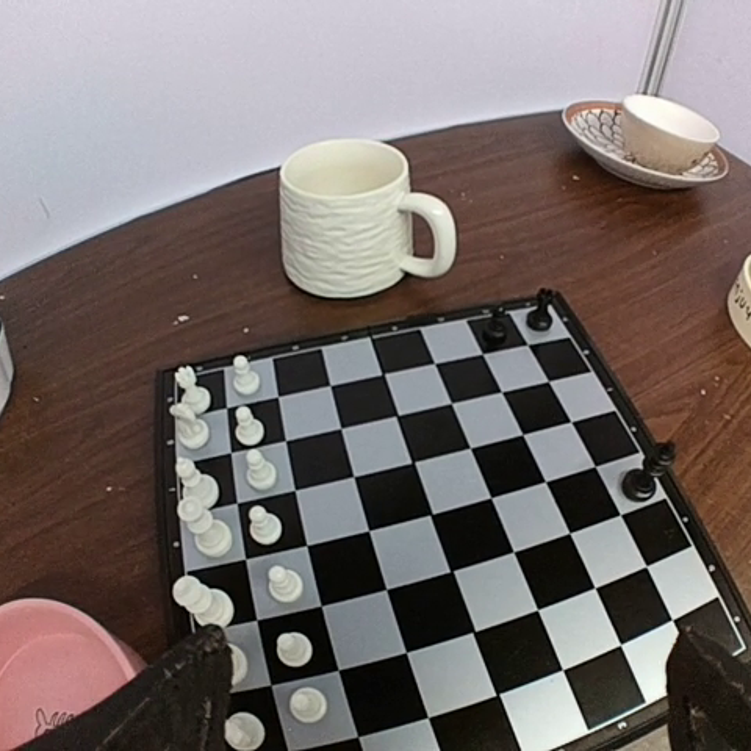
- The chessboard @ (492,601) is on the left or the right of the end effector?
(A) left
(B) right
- B
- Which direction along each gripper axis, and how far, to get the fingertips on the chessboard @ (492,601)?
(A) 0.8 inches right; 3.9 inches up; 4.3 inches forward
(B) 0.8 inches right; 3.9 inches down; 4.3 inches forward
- B
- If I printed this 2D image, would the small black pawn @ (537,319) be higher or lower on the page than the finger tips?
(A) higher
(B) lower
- A
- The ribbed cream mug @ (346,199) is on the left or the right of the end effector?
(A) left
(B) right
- A
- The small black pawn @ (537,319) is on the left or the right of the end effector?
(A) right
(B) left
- A
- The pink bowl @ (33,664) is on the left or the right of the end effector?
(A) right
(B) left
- B
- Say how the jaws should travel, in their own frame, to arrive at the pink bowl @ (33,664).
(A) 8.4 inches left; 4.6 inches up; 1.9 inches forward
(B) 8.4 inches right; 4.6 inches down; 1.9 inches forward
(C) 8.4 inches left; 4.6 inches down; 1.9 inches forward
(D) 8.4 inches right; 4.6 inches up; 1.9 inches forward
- C
